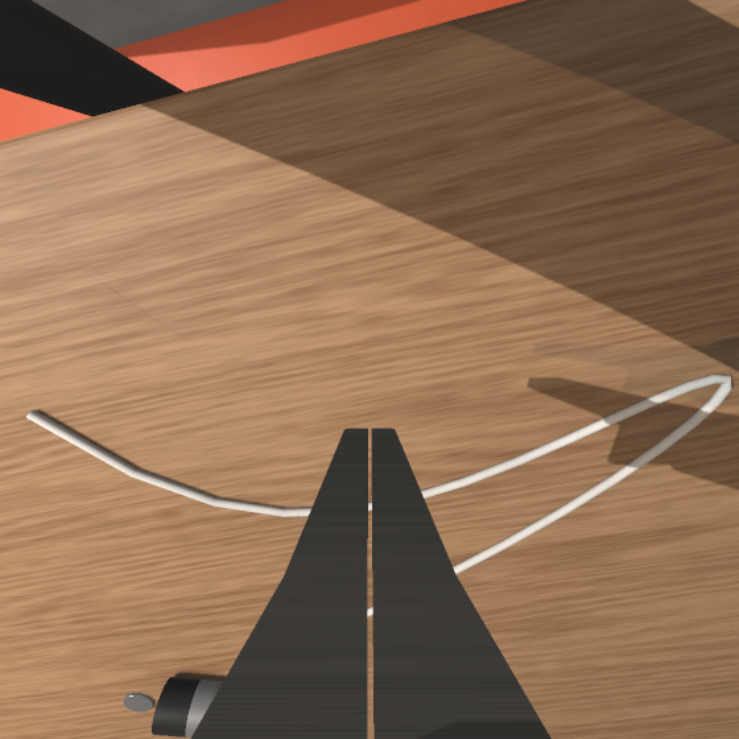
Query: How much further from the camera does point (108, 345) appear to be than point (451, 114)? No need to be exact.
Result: 39 mm.
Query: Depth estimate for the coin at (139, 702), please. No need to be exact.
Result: 318 mm.
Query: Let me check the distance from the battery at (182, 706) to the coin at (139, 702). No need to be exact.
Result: 67 mm.
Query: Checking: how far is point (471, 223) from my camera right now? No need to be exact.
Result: 178 mm.
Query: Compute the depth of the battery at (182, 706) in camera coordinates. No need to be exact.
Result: 283 mm.
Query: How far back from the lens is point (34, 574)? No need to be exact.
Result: 264 mm.
